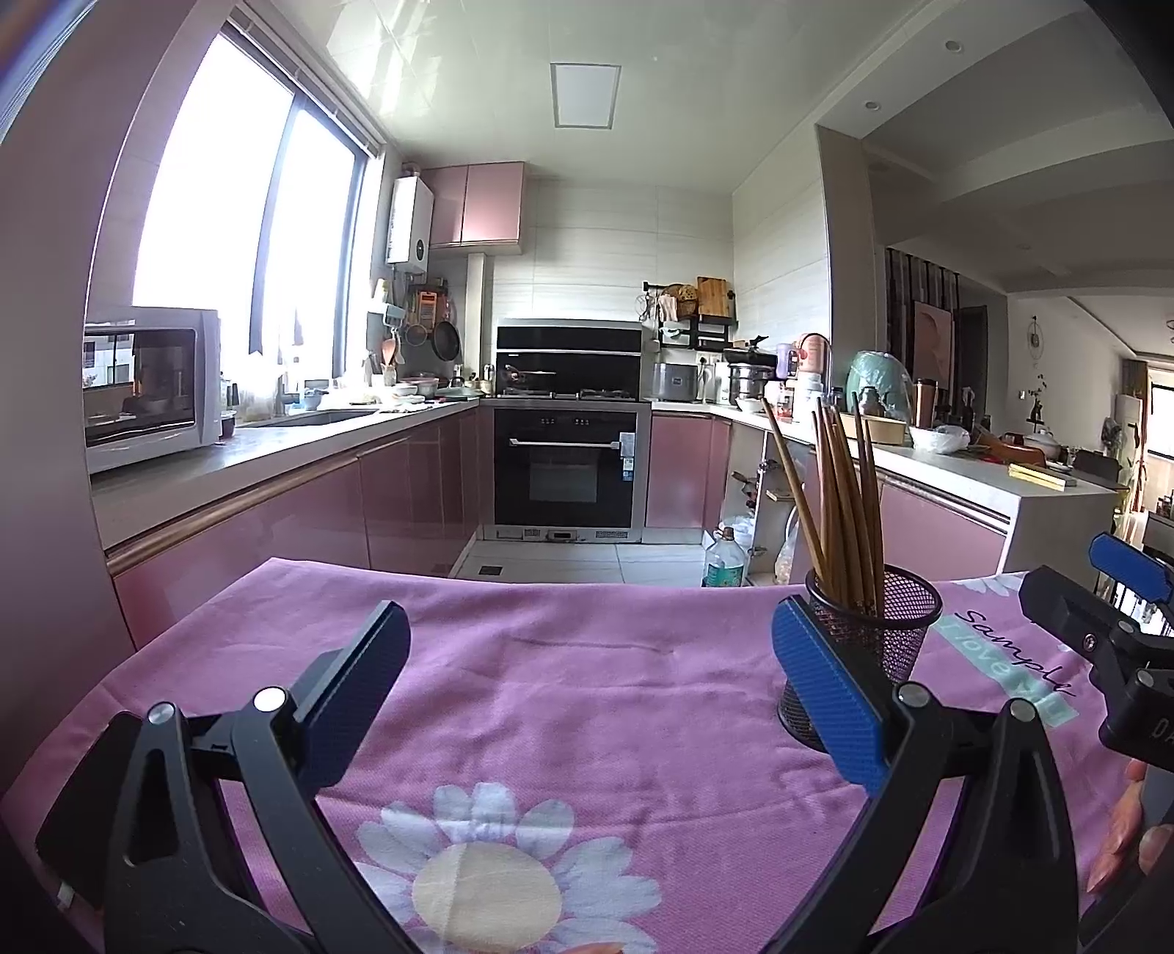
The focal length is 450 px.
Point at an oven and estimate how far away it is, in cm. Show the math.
Pixel: (569, 461)
Edges: (494, 467), (646, 473)
Apparent span = sqrt((646 - 494)**2 + (473 - 467)**2) = 152 px
Real span ~ 80.4 cm
Distance = focal length * real span / apparent span = 450 * 80.4 / 152 = 238.0 cm
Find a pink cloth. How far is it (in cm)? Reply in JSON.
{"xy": [613, 723], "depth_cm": 23.7}
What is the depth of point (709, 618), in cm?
35.3
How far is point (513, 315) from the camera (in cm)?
271.5
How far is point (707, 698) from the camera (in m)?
0.261
